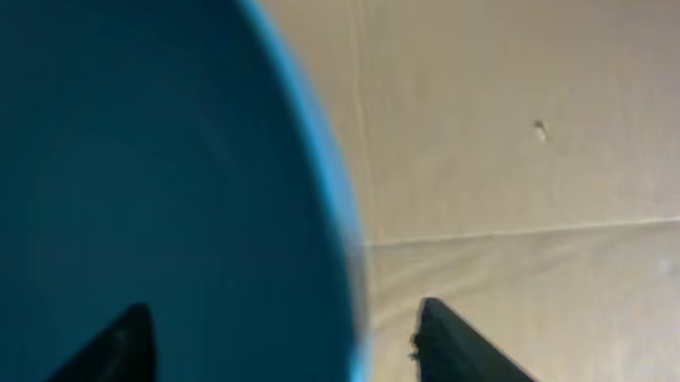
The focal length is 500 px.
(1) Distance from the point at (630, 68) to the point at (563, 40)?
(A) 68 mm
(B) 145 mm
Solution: (A)
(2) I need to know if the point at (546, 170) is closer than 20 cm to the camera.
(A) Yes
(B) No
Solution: (B)
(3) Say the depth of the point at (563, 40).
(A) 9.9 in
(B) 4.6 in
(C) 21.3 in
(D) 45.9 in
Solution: (C)
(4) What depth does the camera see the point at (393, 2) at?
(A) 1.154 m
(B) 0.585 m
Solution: (B)
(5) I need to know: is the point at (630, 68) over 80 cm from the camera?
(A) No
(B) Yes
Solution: (A)
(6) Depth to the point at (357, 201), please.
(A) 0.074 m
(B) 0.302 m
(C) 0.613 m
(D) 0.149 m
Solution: (C)
